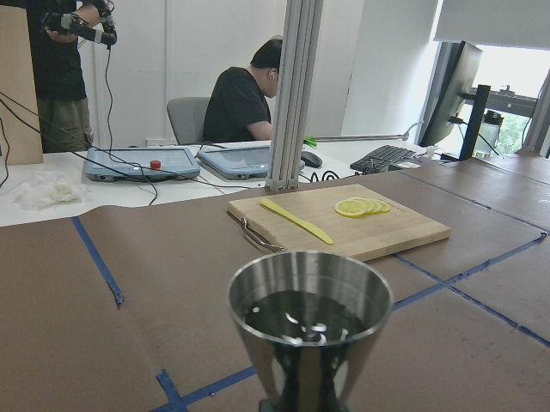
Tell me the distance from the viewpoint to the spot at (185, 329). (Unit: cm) approximately 42.5cm
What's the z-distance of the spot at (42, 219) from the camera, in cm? approximately 81.7cm
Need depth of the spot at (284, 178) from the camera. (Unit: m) approximately 0.813m
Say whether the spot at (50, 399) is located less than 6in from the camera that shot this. no
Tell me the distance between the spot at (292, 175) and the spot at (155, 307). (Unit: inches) approximately 17.7in
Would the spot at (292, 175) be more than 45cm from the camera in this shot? yes
